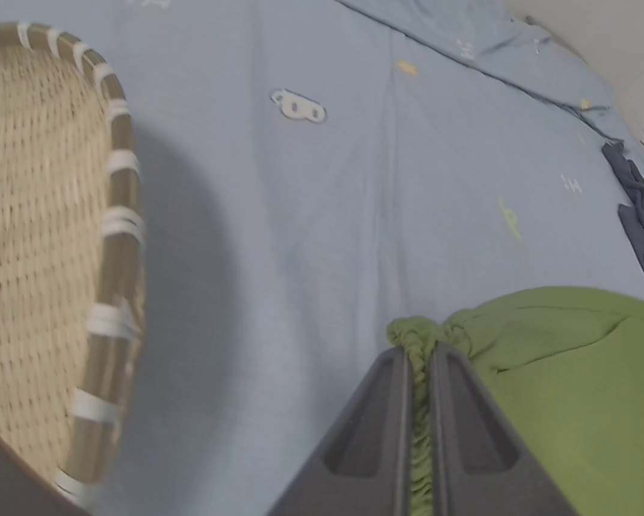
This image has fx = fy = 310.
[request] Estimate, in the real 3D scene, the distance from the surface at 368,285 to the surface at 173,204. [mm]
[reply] approximately 134 mm
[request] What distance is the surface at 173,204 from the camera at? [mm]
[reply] approximately 195 mm
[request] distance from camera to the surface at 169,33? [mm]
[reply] approximately 251 mm
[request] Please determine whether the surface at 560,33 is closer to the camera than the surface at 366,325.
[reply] no
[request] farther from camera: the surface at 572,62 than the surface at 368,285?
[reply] yes
